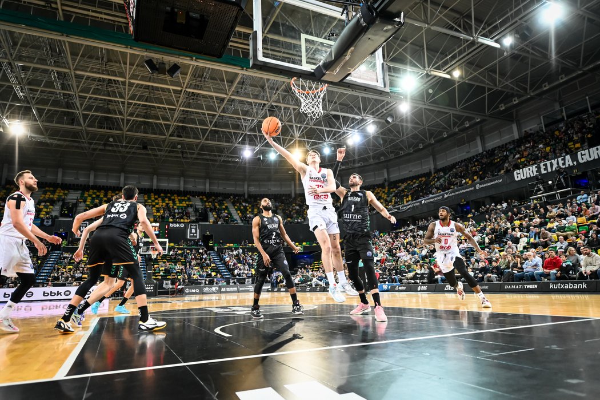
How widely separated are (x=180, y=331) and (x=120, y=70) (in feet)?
60.5

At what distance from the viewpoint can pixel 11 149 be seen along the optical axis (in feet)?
96.1

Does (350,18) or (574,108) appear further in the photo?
(574,108)

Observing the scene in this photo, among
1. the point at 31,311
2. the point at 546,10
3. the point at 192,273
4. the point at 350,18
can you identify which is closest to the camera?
the point at 350,18

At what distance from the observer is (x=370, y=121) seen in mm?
23438

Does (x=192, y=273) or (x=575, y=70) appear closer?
(x=575, y=70)

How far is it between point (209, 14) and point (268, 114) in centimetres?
2010

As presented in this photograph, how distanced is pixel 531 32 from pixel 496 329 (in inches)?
657

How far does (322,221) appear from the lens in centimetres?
564

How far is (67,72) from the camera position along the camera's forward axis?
1758 centimetres

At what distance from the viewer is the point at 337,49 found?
7582 millimetres

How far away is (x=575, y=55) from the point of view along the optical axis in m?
19.3

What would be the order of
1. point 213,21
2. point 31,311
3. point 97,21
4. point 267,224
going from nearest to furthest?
point 213,21 → point 267,224 → point 31,311 → point 97,21

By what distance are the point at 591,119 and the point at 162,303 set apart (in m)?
22.7

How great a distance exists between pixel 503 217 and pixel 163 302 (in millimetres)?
15878

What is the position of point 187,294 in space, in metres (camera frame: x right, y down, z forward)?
(-6.70, 5.63, 21.45)

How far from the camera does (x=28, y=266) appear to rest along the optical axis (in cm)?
545

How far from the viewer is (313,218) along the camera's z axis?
224 inches

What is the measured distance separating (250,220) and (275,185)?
5992mm

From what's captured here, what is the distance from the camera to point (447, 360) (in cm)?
246

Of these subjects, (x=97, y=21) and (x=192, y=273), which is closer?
(x=97, y=21)

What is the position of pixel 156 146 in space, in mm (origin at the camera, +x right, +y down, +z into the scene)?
(-11868, -4388, 29672)

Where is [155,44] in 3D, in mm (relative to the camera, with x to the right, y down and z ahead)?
(-1816, -1948, 4504)
